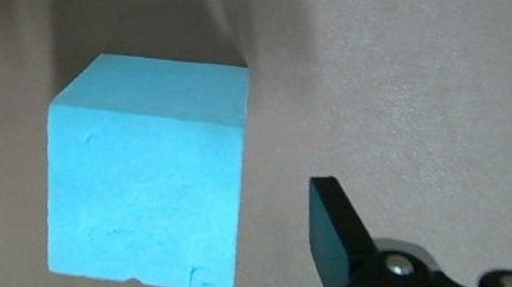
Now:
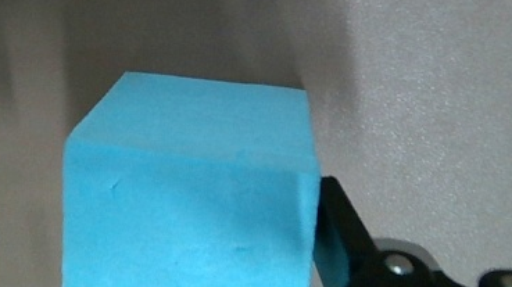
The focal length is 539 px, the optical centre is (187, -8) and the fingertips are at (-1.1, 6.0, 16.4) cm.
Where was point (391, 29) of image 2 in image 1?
[317, 17]
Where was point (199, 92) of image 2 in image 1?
[158, 69]
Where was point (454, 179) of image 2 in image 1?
[369, 140]
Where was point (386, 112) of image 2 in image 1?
[313, 86]
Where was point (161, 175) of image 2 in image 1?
[125, 131]
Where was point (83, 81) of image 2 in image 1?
[66, 60]
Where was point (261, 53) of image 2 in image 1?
[211, 37]
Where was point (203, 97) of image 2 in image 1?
[161, 73]
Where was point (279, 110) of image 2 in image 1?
[221, 82]
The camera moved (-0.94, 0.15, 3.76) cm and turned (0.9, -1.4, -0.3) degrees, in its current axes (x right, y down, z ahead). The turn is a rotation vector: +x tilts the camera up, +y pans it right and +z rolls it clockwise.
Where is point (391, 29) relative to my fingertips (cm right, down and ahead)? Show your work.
In image 1: (317, 17)
Lens distortion: small
Without the rotation = (317, 17) rotated by (-0.9, 1.4, 0.3) degrees = (331, 26)
Shift in x = 331 − 391 = -60 px
Pixels from centre = 331 − 187 = 144 px
Depth = (focal length × move right − pixels from centre × move ahead) ÷ shift = (539 × (-0.94) − 144 × 3.76) ÷ (-60) = (-506.66 − 541.44) ÷ (-60) = -1048.1 ÷ (-60) = 17.5 cm
Right of the camera = (x − centre x) × depth ÷ focal length = (391 − 187) × 17.5 ÷ 539 = 6.6 cm
Down from the camera = (y − centre y) × depth ÷ focal length = (29 − (-8)) × 17.5 ÷ 539 = 1.2 cm
Offset = (right, down, depth) − fingertips = (6.6, 1.2, 17.5) − (-1.1, 6.0, 16.4) = (7.7, -4.8, 1.1) cm
Would the fingertips close on that exact spot? no
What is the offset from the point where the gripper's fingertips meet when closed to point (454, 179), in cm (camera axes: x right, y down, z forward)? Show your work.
In image 1: (369, 140)
Lens distortion: small
Without the rotation = (369, 140) rotated by (-0.9, 1.4, 0.3) degrees = (384, 151)
Shift in x = 384 − 454 = -70 px
Pixels from centre = 384 − 187 = 197 px
Depth = (focal length × move right − pixels from centre × move ahead) ÷ shift = (539 × (-0.94) − 197 × 3.76) ÷ (-70) = (-506.66 − 740.72) ÷ (-70) = -1247.38 ÷ (-70) = 17.8 cm
Right of the camera ≈ 8.9 cm
Down from the camera ≈ 6.3 cm
Offset = (right, down, depth) − fingertips = (8.9, 6.3, 17.8) − (-1.1, 6.0, 16.4) = (10.0, 0.3, 1.4) cm
Would the fingertips close on that exact spot? no
